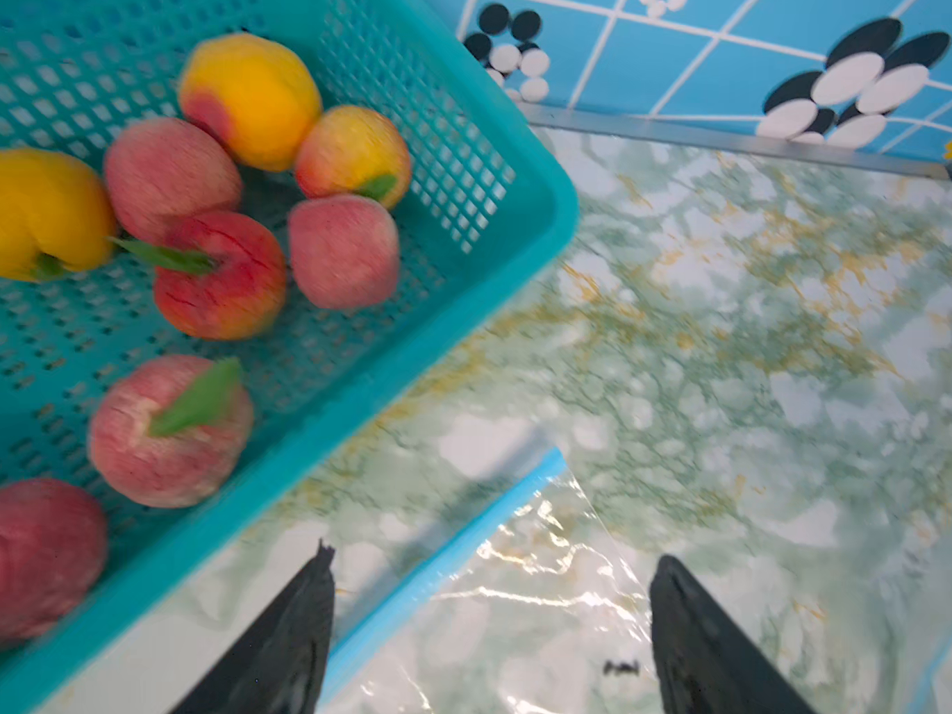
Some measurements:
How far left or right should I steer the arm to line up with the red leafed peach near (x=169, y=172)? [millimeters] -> 167 mm to the left
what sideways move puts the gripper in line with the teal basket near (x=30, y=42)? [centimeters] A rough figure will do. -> 24 cm to the left
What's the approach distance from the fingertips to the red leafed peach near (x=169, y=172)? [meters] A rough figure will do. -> 0.19 m
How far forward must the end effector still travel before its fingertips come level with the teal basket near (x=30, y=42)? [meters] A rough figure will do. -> 0.22 m
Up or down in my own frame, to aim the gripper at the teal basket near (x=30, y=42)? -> up
